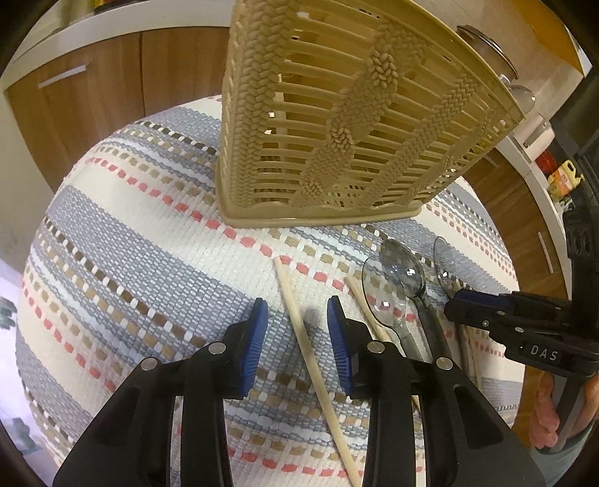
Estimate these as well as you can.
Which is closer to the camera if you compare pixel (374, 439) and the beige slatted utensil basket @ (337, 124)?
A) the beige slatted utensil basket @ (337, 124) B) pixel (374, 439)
B

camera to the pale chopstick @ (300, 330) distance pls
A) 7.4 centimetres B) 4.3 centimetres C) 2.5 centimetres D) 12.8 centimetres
D

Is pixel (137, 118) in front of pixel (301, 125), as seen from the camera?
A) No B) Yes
A

